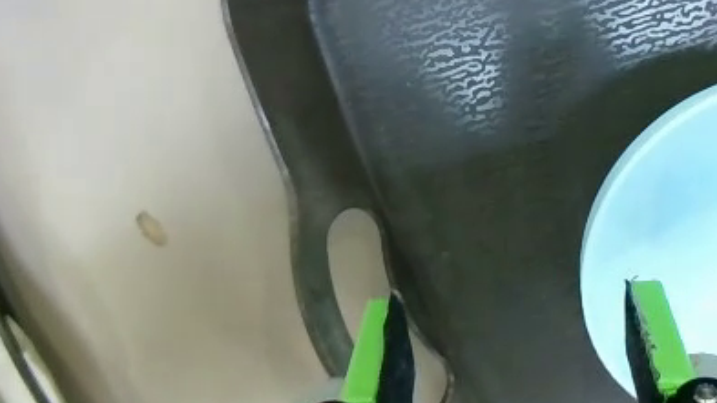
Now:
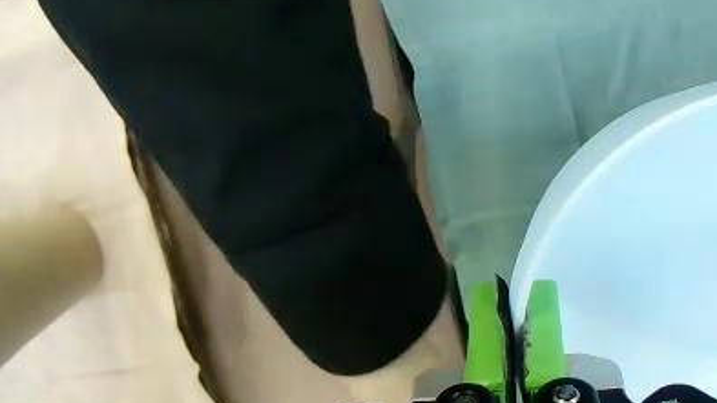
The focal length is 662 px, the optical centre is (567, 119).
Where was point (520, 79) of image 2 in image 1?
[492, 115]
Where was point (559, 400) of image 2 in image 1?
on the gripper
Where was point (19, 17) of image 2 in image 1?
out of view
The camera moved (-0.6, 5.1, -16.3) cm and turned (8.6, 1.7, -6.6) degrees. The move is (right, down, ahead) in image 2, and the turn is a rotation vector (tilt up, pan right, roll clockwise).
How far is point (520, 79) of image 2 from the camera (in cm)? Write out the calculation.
In image 1: (492, 115)
Lens distortion: small
Without the rotation = (492, 115) rotated by (-8.6, -1.7, 6.6) degrees = (466, 205)
Disparity in y = 205 − 79 = 126 px
Pixels from centre = 205 − 119 = 86 px
Depth = (focal length × move down − pixels from centre × move ahead) / disparity = (662 × 5.1 − 86 × (-16.3)) / 126 = (3376.2 − (-1401.8)) / 126 = 4778 / 126 = 37.9 cm
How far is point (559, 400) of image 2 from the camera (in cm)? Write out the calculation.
In image 1: it moves with the camera, so can't triangulate
Depth by eye ≈ 10.4 cm
